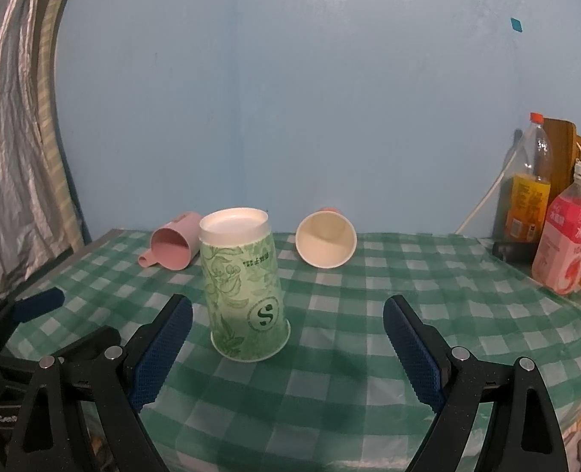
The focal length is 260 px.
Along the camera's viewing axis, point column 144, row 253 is 40.5cm out.
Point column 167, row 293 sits 33.1cm from the camera.
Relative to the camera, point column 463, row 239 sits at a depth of 43.8cm.
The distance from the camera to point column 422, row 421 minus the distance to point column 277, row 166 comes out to -30.4cm.
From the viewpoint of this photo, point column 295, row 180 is 46.4cm away.
